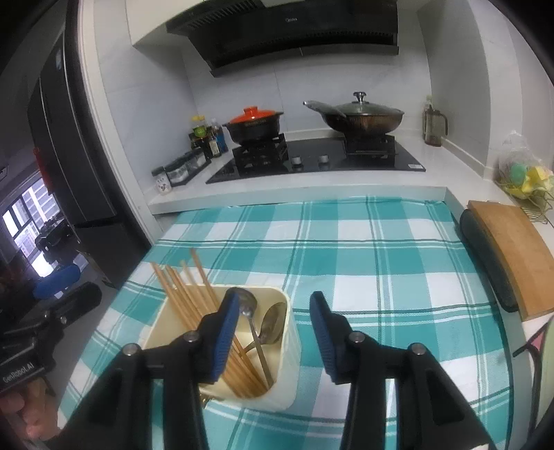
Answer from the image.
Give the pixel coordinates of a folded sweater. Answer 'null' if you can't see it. null
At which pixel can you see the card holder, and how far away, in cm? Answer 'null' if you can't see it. null
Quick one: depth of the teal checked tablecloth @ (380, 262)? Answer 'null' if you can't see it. The distance between the lens and the teal checked tablecloth @ (380, 262) is 36.8 cm.
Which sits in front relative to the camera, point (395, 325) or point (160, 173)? Of point (395, 325) and point (160, 173), the lower depth value goes to point (395, 325).
